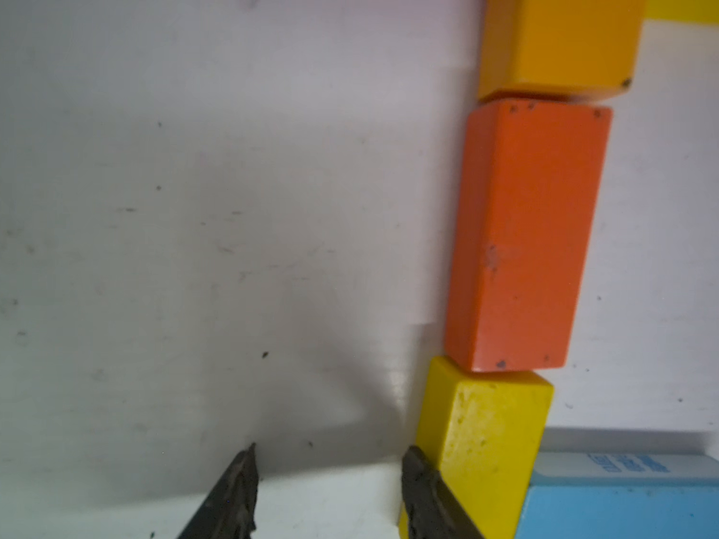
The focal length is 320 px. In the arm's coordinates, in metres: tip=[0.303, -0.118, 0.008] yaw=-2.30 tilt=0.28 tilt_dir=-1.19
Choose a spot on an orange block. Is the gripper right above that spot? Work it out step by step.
Orange block: at (524, 237)
Where the gripper would land: (330, 453)
Gap right in the image ≈ 0.045 m
Gap up in the image ≈ 0.063 m
Image right, in the arm's axes = (cos(yaw), sin(yaw)) = (cos(-2.30), sin(-2.30)) = (-0.666, -0.746)
Image up, in the arm's axes = (-sin(yaw), cos(yaw)) = (0.746, -0.666)
Move = gap right × image right + gap up × image up = 0.045 × (-0.666, -0.746) + 0.063 × (0.746, -0.666) = (0.017, -0.076) m
Goal = tip + move = (0.303, -0.118) + (0.017, -0.076) = (0.320, -0.194) m
Distance to move = √(0.017² + (-0.076)²) = 0.078 m
Lined up (within 0.02 m)? 0.078 ≥ 0.02, so no
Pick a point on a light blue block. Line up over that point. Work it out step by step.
Light blue block: at (622, 516)
Where the gripper would land: (330, 453)
Gap right in the image ≈ 0.091 m
Gap up in the image ≈ -0.021 m
Image right, in the arm's axes = (cos(yaw), sin(yaw)) = (cos(-2.30), sin(-2.30)) = (-0.666, -0.746)
Image up, in the arm's axes = (-sin(yaw), cos(yaw)) = (0.746, -0.666)
Move = gap right × image right + gap up × image up = 0.091 × (-0.666, -0.746) + (-0.021) × (0.746, -0.666) = (-0.076, -0.054) m
Goal = tip + move = (0.303, -0.118) + (-0.076, -0.054) = (0.227, -0.172) m
Distance to move = √((-0.076)² + (-0.054)²) = 0.093 m
Lined up to begin with (within 0.02 m)? 0.093 ≥ 0.02, so no
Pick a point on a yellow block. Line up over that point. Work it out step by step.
Yellow block: at (484, 447)
Where the gripper would land: (330, 453)
Gap right in the image ≈ 0.040 m
Gap up in the image ≈ 0.010 m
Image right, in the arm's axes = (cos(yaw), sin(yaw)) = (cos(-2.30), sin(-2.30)) = (-0.666, -0.746)
Image up, in the arm's axes = (-sin(yaw), cos(yaw)) = (0.746, -0.666)
Move = gap right × image right + gap up × image up = 0.040 × (-0.666, -0.746) + 0.010 × (0.746, -0.666) = (-0.019, -0.037) m
Goal = tip + move = (0.303, -0.118) + (-0.019, -0.037) = (0.284, -0.155) m
Distance to move = √((-0.019)² + (-0.037)²) = 0.042 m
Lined up to begin with (within 0.02 m)? 0.042 ≥ 0.02, so no
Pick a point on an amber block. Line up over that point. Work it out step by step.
Amber block: at (557, 44)
Where the gripper would land: (330, 453)
Gap right in the image ≈ 0.046 m
Gap up in the image ≈ 0.100 m
Image right, in the arm's axes = (cos(yaw), sin(yaw)) = (cos(-2.30), sin(-2.30)) = (-0.666, -0.746)
Image up, in the arm's axes = (-sin(yaw), cos(yaw)) = (0.746, -0.666)
Move = gap right × image right + gap up × image up = 0.046 × (-0.666, -0.746) + 0.100 × (0.746, -0.666) = (0.044, -0.101) m
Goal = tip + move = (0.303, -0.118) + (0.044, -0.101) = (0.347, -0.219) m
Distance to move = √(0.044² + (-0.101)²) = 0.110 m
Lined up to begin with (within 0.02 m)? 0.110 ≥ 0.02, so no
